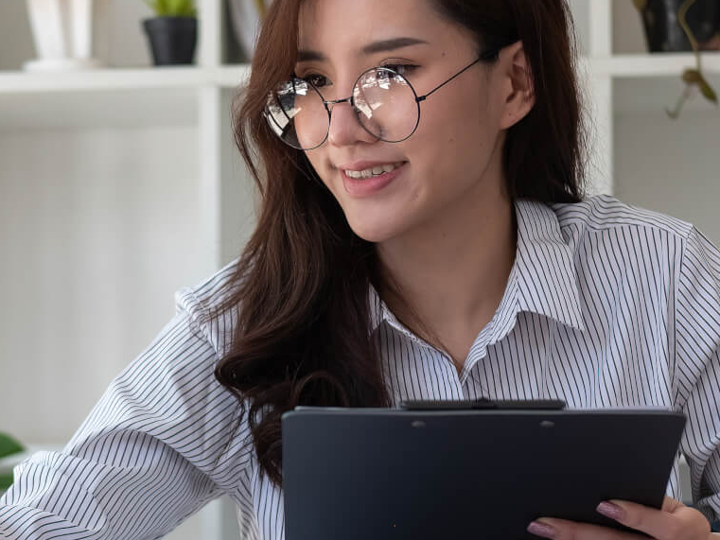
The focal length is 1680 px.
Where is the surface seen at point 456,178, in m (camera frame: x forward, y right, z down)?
(1.54, 0.09, -0.08)

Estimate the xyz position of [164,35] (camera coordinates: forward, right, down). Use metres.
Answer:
(2.32, -0.27, -0.33)

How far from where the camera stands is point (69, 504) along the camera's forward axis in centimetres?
136

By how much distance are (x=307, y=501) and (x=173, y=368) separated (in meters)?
0.47

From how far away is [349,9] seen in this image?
59.4 inches

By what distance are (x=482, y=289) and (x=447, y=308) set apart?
4cm

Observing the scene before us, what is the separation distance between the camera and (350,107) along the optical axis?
1.48m

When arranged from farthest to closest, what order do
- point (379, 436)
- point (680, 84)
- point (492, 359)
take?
point (680, 84) > point (492, 359) > point (379, 436)

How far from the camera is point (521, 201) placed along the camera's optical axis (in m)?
1.66

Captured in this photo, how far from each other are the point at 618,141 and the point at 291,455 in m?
1.67

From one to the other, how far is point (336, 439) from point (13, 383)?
169cm

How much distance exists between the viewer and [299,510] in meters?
1.06

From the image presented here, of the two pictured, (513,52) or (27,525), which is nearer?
(27,525)

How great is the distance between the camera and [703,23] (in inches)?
91.9

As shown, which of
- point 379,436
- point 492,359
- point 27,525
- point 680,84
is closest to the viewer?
point 379,436

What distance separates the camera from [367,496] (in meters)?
1.04

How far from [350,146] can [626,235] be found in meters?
0.29

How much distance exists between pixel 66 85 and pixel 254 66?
0.75 m

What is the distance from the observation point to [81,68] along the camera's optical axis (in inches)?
90.9

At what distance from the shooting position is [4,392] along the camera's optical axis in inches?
103

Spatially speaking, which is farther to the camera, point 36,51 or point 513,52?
point 36,51

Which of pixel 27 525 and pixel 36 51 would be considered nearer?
pixel 27 525

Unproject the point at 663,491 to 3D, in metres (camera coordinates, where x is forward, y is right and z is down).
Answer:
(1.07, 0.18, 0.14)
